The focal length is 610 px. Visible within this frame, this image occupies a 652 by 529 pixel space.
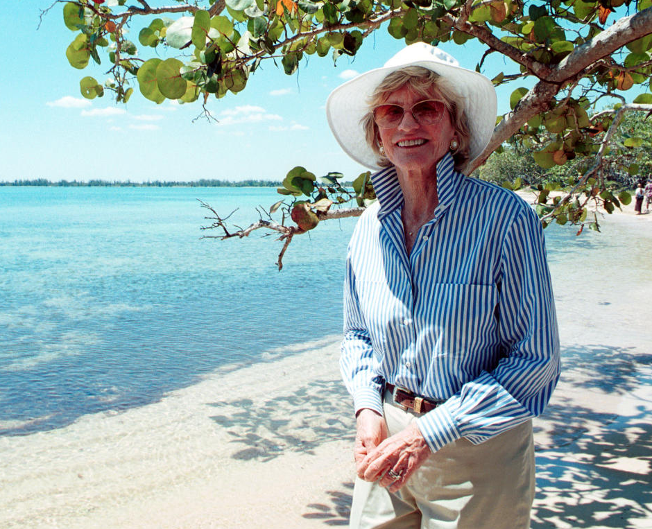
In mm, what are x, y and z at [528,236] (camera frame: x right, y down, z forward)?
(469, -64, 1401)

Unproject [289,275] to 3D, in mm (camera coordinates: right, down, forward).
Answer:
(-1198, 365, 19902)

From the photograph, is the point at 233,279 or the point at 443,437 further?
the point at 233,279

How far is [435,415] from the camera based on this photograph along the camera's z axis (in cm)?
144

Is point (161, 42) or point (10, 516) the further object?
point (10, 516)

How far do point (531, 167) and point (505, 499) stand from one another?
3011cm

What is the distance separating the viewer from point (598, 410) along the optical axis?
5696 mm

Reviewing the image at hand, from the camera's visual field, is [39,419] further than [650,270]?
No

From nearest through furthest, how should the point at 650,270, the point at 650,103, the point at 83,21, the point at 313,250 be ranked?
the point at 83,21, the point at 650,103, the point at 650,270, the point at 313,250

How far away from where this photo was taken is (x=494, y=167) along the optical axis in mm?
32274

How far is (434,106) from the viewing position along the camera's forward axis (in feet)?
5.33

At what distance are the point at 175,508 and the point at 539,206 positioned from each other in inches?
138

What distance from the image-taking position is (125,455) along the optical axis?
5587 mm

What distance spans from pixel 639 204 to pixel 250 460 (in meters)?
32.4

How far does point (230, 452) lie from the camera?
5.52 metres

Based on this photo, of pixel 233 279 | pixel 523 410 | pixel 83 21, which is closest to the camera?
pixel 523 410

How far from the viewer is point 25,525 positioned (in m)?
4.35

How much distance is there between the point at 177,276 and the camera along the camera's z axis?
69.3 ft

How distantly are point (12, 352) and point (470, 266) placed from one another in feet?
35.8

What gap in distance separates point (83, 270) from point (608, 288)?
58.7 ft

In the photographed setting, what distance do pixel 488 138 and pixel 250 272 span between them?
65.3 feet

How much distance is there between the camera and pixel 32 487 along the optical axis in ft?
16.4

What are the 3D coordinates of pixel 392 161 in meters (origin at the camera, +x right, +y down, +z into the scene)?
(0.19, -0.28, 1.68)
